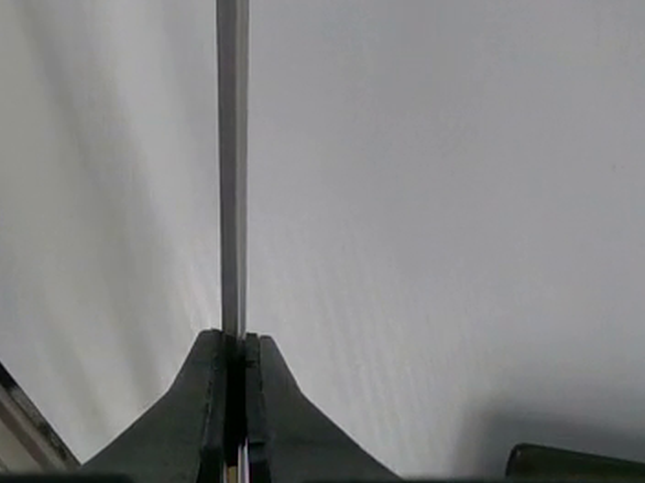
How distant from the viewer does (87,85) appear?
0.226 meters

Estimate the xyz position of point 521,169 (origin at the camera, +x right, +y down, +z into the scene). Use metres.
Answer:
(0.073, -0.027, 0.276)

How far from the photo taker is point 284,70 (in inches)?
9.68

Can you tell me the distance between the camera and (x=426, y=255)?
0.872ft

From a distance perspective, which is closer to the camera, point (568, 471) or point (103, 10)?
point (103, 10)

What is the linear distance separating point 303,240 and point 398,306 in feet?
0.143

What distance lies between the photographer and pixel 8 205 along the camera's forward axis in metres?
0.220

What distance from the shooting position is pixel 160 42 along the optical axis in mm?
233

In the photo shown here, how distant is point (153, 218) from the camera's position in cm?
23.5

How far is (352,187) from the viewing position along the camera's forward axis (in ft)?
0.839

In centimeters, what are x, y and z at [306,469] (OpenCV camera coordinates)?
(-0.2, 2.6, 8.0)

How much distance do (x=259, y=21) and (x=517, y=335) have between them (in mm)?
151

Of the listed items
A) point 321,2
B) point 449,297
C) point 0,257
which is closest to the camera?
point 0,257

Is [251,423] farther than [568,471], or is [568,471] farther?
[568,471]

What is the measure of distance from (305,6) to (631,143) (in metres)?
0.139

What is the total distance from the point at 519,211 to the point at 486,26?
0.226 feet

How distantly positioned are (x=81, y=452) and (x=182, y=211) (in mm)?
88

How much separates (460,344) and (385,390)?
0.110ft

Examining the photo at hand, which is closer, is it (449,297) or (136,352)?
(136,352)

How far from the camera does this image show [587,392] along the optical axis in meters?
0.291

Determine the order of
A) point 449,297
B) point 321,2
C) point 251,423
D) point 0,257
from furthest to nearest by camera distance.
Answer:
point 449,297 > point 321,2 > point 0,257 > point 251,423

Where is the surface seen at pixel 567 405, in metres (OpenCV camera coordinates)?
(0.095, 0.065, 0.288)

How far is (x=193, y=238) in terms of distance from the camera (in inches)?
9.42
